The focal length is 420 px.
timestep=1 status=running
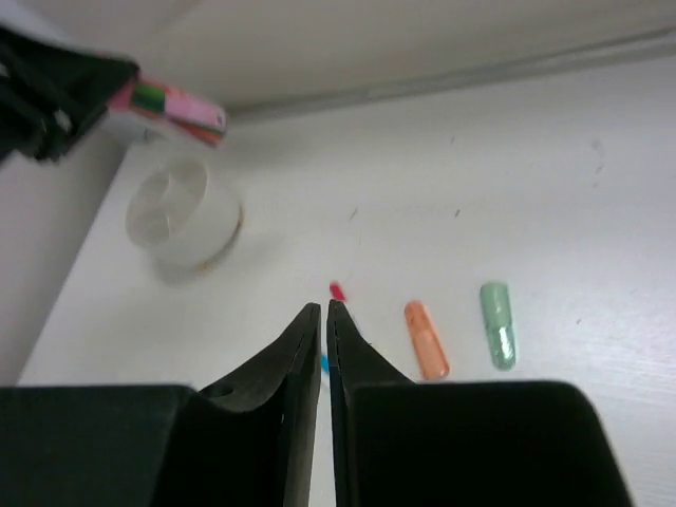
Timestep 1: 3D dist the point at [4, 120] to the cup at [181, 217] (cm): 28
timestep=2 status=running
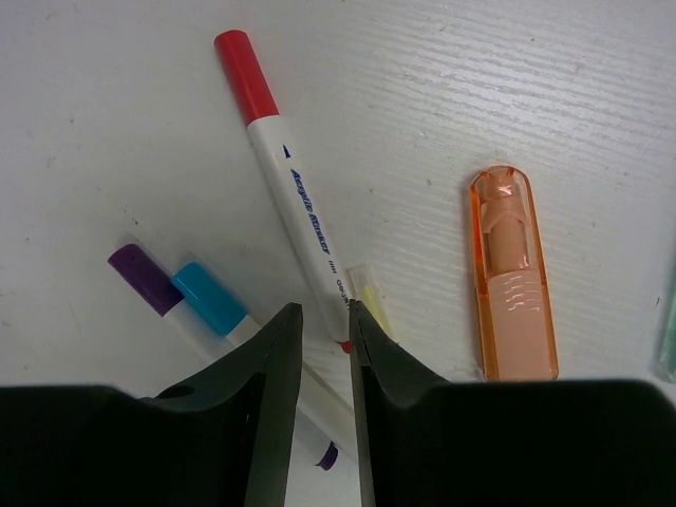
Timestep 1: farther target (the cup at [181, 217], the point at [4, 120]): cup at [181, 217]
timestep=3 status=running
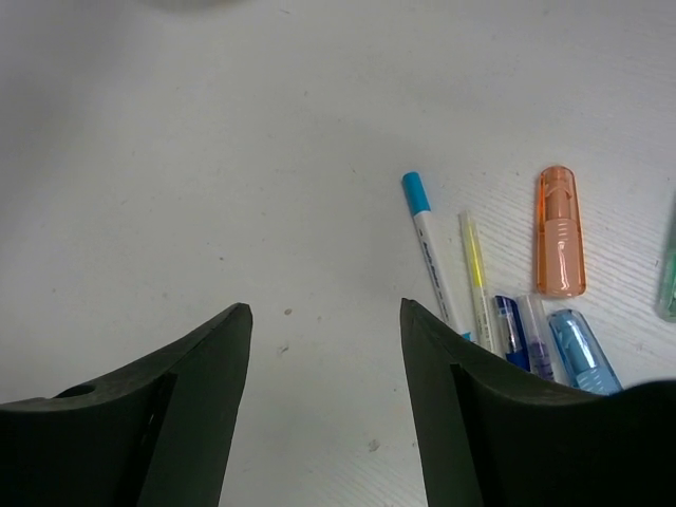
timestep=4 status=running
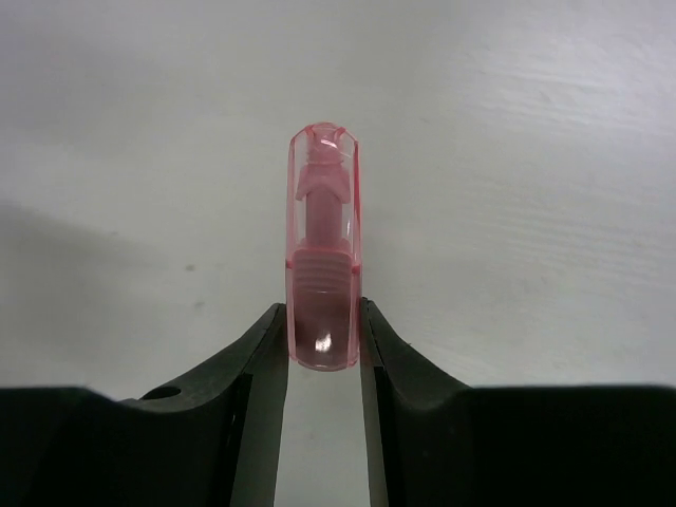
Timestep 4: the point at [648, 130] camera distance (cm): 20
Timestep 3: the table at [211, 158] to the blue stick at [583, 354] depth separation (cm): 10
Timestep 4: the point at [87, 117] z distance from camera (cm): 31
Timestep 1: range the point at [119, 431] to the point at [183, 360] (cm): 58
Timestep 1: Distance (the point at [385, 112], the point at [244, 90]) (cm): 28
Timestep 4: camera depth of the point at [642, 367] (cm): 22
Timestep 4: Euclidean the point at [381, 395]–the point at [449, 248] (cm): 18
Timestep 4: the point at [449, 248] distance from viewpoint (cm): 24
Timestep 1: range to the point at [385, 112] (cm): 62
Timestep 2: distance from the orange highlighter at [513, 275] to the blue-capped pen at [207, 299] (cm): 11
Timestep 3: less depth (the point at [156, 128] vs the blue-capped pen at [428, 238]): blue-capped pen at [428, 238]
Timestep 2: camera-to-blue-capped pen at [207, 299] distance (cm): 16
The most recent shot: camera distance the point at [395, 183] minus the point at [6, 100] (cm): -9
